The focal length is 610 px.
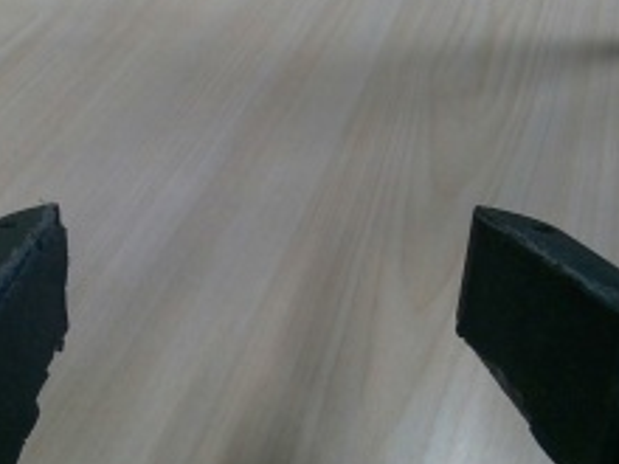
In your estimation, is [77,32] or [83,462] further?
[77,32]

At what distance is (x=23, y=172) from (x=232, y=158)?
2.52 inches

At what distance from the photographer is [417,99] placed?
0.224 metres

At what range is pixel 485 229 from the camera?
10.0 centimetres

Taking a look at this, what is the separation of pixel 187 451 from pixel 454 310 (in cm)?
8.1

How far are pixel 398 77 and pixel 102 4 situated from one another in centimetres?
11.7

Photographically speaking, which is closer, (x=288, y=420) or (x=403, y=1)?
(x=288, y=420)

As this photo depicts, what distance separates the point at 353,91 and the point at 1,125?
0.121m

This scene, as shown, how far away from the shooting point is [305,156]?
198mm

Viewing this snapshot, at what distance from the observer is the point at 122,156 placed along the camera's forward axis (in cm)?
18.4

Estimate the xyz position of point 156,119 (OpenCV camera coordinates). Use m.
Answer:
(-0.051, -0.037, 0.195)

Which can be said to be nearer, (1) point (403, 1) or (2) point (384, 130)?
(2) point (384, 130)

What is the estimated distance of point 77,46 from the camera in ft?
0.687

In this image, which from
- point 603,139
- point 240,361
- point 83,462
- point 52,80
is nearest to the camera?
point 83,462

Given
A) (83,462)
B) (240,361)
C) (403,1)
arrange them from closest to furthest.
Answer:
(83,462) < (240,361) < (403,1)

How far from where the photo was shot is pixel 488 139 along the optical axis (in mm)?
218

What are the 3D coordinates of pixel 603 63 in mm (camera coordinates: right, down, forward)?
(113, -66, 256)

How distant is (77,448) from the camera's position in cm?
13.2

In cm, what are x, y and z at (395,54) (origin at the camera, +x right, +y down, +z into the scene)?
(3.2, -6.8, 23.8)

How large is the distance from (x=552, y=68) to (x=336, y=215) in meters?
0.120

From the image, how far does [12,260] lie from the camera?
0.241 ft

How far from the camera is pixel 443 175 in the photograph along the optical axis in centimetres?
20.4

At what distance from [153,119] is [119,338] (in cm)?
7.9
